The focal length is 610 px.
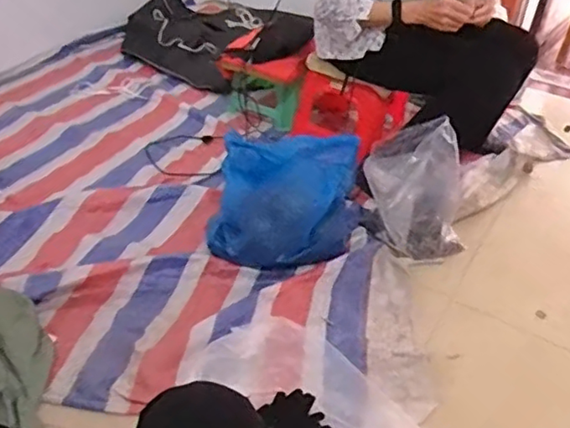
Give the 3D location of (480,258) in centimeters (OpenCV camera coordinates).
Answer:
(50.6, 11.5, 157.5)

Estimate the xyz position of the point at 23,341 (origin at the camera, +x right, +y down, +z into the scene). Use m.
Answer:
(-0.531, 0.257, 1.244)

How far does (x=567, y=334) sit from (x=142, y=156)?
1357 mm

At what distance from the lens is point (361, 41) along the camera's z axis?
1.63m

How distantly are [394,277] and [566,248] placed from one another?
1.716 feet

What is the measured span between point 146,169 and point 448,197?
2.854 ft

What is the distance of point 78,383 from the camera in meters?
1.16

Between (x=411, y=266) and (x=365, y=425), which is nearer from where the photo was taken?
(x=365, y=425)

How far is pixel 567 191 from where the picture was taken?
1.85 metres

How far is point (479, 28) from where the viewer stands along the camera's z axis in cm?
159.1

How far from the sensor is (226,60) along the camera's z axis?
6.488 feet

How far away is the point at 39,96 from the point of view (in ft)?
7.73

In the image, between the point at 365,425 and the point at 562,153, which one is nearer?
the point at 365,425

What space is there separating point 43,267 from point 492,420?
3.412 ft

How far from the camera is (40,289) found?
52.56 inches

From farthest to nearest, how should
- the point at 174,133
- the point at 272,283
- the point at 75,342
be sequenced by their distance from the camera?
1. the point at 174,133
2. the point at 272,283
3. the point at 75,342

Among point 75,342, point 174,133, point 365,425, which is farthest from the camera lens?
point 174,133

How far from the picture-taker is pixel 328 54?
168.7cm

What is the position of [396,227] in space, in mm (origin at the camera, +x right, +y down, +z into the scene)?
(278, 32, 1524)

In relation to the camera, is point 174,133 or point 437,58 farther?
point 174,133

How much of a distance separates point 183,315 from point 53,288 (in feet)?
0.97

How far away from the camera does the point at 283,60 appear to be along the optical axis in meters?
1.91

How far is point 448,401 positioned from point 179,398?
801 millimetres
